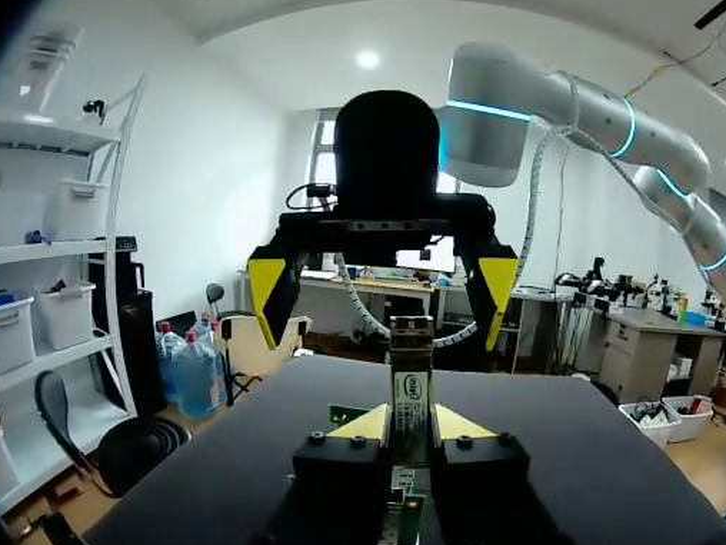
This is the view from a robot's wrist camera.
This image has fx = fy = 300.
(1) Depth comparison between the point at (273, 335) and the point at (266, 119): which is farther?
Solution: The point at (266, 119)
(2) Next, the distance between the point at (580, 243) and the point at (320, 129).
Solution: Approximately 3.17 m
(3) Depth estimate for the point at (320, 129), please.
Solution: Approximately 3.33 m
